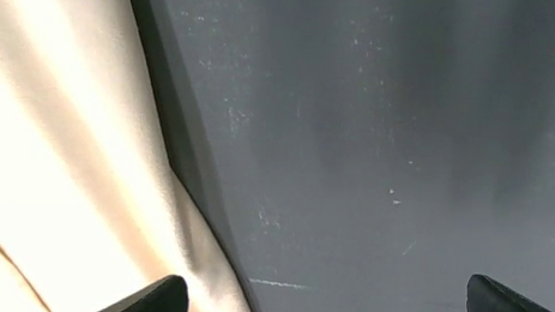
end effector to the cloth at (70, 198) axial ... 5.5 centimeters
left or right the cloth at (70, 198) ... left
